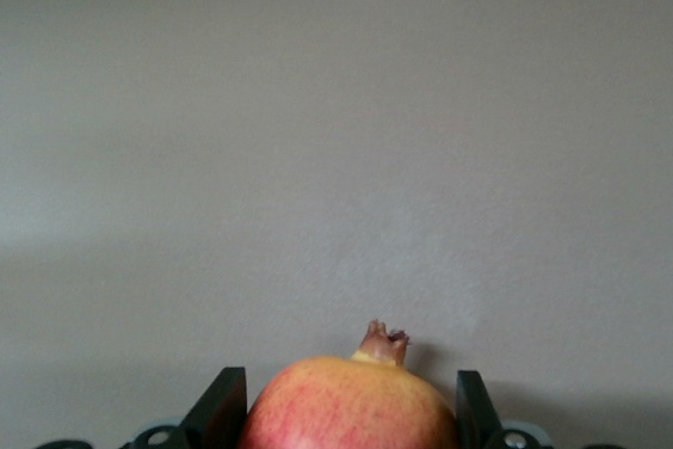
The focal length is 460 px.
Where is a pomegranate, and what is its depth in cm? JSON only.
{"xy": [351, 430], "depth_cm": 12.4}
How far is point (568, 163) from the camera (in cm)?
19.2
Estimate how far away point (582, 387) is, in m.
0.170
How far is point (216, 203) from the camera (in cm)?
23.3
